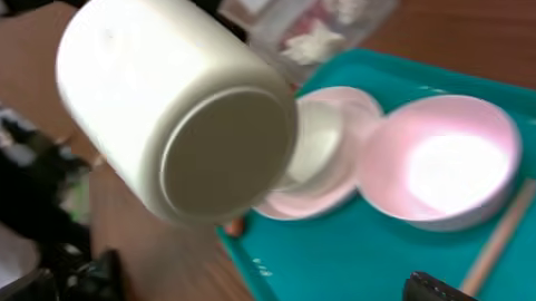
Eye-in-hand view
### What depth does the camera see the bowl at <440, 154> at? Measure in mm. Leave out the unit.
333

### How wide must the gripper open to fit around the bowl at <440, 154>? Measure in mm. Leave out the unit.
113

